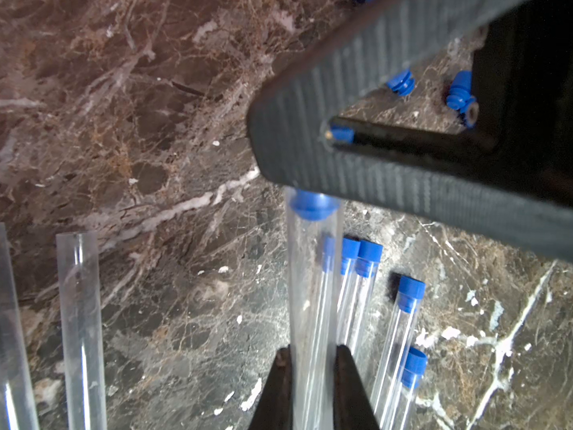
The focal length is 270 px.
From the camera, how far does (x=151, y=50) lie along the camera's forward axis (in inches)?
5.70

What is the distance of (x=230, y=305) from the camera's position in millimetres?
158

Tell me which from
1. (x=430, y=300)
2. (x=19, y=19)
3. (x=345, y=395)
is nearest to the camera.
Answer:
(x=345, y=395)

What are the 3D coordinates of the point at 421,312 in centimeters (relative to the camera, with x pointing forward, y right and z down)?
(18.2, 9.5, 6.4)

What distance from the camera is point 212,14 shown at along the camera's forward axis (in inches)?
5.87

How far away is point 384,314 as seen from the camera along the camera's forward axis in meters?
0.18

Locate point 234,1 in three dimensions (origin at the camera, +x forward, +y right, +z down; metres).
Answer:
(0.151, -0.028, -0.113)

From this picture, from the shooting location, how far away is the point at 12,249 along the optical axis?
0.14 metres

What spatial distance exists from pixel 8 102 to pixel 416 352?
10.14 inches

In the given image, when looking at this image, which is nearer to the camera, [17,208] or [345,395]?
[345,395]

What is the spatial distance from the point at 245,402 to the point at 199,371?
0.108ft

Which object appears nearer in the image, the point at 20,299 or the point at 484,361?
the point at 20,299

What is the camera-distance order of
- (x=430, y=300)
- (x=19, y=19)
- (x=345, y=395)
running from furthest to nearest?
(x=430, y=300) > (x=19, y=19) > (x=345, y=395)

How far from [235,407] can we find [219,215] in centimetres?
10.5

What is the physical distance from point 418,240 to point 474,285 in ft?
0.20

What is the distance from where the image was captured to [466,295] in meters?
0.19

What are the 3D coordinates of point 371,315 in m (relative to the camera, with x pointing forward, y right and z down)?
(0.176, 0.057, 0.062)

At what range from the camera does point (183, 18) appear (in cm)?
14.7

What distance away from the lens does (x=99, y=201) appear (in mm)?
144

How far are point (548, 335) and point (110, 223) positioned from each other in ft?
1.06

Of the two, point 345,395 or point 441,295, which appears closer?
point 345,395

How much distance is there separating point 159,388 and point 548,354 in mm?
288

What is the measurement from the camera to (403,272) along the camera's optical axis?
0.18 m
